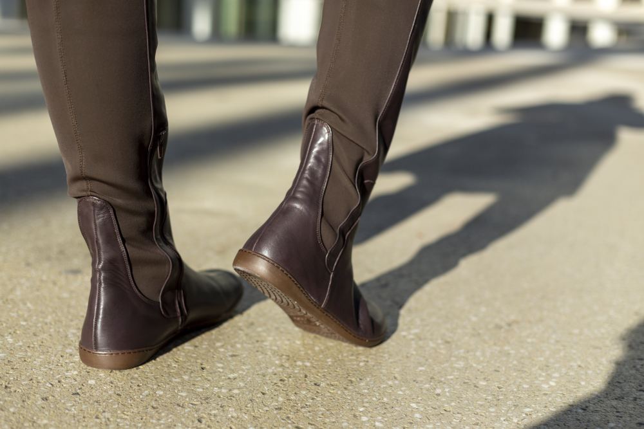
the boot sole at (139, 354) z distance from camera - 117.2 cm
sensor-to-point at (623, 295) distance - 150.7 cm
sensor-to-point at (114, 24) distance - 106.3 cm
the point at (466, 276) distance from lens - 155.8 cm
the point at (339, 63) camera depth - 113.3 cm
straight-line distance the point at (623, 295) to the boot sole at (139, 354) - 71.7 cm
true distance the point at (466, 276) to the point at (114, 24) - 70.9 cm
